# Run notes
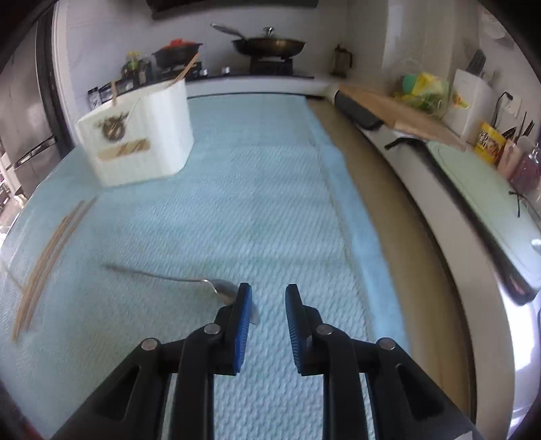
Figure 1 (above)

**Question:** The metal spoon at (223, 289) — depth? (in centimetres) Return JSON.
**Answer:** {"answer_cm": 16.7}

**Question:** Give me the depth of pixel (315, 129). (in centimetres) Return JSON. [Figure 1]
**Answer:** {"answer_cm": 38.6}

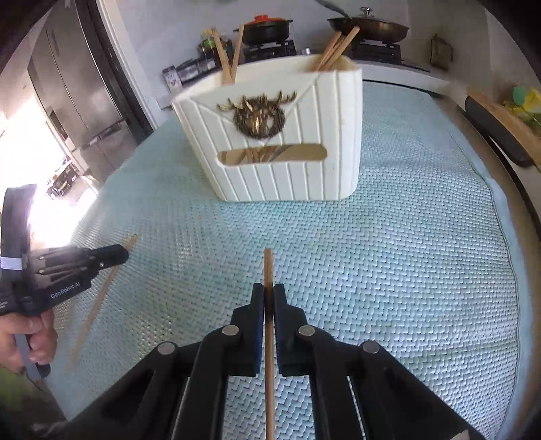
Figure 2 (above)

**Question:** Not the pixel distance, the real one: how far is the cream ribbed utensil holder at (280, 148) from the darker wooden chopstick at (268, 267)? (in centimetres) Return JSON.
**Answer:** {"answer_cm": 9.4}

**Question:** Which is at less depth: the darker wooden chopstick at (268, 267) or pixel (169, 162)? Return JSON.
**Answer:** {"answer": "darker wooden chopstick at (268, 267)"}

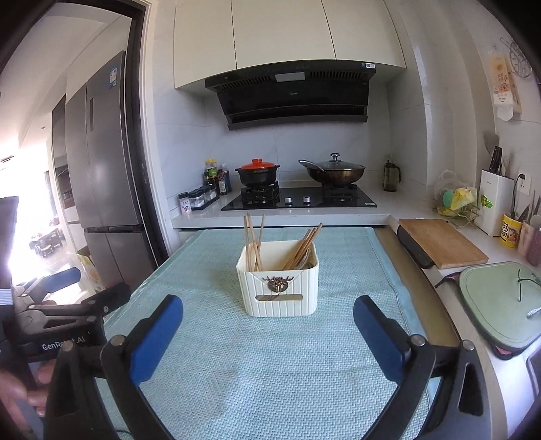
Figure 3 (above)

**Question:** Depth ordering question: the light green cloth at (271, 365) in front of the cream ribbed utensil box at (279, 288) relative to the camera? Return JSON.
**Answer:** {"answer": true}

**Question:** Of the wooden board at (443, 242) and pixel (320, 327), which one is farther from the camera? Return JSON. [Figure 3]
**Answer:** {"answer": "wooden board at (443, 242)"}

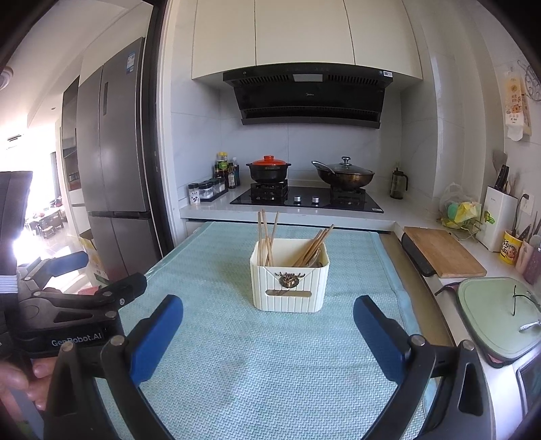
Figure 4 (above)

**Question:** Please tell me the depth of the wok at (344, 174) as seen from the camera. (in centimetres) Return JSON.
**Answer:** {"answer_cm": 91.8}

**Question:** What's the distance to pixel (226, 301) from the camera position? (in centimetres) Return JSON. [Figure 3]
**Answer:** {"answer_cm": 49.8}

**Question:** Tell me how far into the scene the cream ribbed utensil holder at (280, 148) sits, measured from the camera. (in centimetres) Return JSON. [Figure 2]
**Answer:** {"answer_cm": 15.8}

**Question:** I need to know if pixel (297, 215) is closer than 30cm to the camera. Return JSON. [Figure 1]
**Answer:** {"answer": true}

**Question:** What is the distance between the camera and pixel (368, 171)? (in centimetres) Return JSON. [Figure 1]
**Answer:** {"answer_cm": 28.9}

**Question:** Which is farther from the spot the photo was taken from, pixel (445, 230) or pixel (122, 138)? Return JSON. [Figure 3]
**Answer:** {"answer": "pixel (122, 138)"}

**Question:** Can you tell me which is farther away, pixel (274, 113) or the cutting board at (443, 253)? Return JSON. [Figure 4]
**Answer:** {"answer": "pixel (274, 113)"}

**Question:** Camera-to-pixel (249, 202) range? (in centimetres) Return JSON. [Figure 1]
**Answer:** {"answer_cm": 23.5}

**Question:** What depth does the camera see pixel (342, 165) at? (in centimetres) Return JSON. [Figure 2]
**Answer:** {"answer_cm": 16.1}

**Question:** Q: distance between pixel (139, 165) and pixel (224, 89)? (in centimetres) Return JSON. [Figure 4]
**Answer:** {"answer_cm": 80.8}

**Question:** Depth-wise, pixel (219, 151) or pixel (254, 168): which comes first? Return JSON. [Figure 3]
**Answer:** {"answer": "pixel (254, 168)"}

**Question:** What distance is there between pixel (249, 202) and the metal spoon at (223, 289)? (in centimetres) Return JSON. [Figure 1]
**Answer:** {"answer_cm": 10.8}

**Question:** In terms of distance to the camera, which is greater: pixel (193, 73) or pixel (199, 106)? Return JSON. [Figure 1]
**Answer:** {"answer": "pixel (193, 73)"}

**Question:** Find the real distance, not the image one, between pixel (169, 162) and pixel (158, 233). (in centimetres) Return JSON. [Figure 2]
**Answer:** {"answer_cm": 17.6}

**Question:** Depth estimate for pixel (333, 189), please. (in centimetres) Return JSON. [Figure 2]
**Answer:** {"answer_cm": 18.4}

